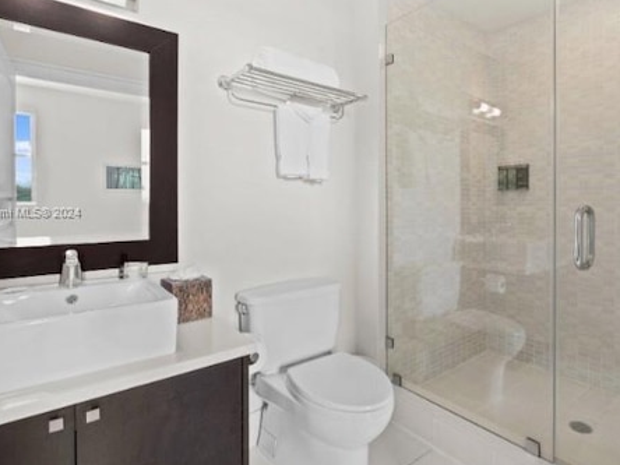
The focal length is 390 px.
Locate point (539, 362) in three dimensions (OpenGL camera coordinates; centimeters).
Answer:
(116, -65, -190)

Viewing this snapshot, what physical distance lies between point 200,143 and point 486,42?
1706 millimetres

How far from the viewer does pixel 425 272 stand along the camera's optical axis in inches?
85.7

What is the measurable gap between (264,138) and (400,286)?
1.08 metres

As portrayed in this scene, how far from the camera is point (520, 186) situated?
2035 millimetres

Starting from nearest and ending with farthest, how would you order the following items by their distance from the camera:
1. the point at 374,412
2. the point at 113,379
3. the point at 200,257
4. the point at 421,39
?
the point at 113,379 → the point at 374,412 → the point at 200,257 → the point at 421,39

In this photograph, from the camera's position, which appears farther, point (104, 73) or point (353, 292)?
point (353, 292)

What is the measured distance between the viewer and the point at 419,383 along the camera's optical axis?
2066mm

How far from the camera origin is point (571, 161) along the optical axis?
1.89 metres

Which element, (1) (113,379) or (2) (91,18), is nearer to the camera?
(1) (113,379)

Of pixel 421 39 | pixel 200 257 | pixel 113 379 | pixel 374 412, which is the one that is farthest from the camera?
pixel 421 39

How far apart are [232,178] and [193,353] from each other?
826 millimetres

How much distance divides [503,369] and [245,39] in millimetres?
2133

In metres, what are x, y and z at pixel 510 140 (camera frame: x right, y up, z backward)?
(1.11, 0.51, -2.05)

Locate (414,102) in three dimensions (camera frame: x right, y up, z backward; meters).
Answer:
(0.58, 0.72, -2.09)

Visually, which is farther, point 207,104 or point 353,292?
point 353,292

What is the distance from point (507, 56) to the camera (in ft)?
6.83

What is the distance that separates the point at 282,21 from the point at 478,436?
2081mm

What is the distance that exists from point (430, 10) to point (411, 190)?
39.3 inches

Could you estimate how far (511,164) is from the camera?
207cm

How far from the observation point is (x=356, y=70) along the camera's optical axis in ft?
7.09

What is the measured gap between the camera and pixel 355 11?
7.02ft

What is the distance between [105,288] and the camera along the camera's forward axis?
138 cm
